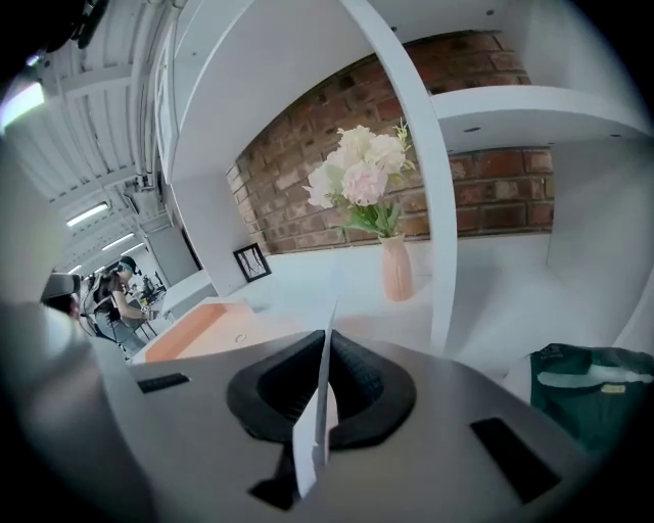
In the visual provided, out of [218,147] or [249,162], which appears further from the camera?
[249,162]

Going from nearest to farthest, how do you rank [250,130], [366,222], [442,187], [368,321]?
[442,187], [366,222], [368,321], [250,130]

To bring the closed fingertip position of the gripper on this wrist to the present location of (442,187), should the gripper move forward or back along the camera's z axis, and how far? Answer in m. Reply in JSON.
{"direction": "back", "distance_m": 0.032}

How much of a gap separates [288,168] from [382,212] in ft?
1.349

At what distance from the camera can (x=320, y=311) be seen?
33.0 centimetres

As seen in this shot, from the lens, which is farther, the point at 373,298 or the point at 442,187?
the point at 373,298

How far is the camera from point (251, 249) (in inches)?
24.49

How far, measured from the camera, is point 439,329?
0.115 meters

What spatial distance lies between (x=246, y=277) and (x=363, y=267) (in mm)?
518

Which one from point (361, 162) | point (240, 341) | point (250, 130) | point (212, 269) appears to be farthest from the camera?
point (212, 269)

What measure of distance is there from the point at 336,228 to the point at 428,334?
0.384m

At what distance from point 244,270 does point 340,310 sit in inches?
20.05

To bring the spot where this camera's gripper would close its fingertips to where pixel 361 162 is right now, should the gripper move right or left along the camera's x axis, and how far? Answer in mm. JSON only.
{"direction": "right", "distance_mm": 40}

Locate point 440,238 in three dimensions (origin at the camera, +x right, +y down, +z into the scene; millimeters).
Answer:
(76, -13, 89)

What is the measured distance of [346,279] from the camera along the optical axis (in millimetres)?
421

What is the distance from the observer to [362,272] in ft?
1.349

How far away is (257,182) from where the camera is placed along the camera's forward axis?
589 millimetres

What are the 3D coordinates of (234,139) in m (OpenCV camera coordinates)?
(-0.287, -0.367, 0.370)

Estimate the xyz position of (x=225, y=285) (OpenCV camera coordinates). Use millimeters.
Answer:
(-422, 118, 572)

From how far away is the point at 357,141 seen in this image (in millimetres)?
172

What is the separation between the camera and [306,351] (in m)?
0.083

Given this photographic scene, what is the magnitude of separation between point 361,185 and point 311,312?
28.6 cm

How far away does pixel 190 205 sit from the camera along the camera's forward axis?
1.523ft

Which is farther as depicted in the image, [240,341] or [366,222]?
[240,341]

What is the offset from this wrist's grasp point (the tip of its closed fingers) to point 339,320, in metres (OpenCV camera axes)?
(0.032, 0.069, 0.178)

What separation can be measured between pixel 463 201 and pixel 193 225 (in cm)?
83.9

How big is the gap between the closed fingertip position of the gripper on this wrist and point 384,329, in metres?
0.171
